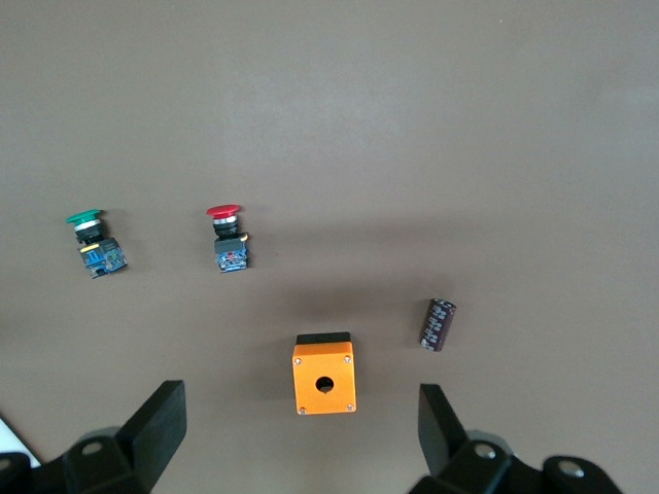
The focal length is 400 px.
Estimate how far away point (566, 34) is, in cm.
45.2
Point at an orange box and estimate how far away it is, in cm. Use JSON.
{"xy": [323, 357], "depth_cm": 47.0}
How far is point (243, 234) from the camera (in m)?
0.50
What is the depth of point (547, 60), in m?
0.46
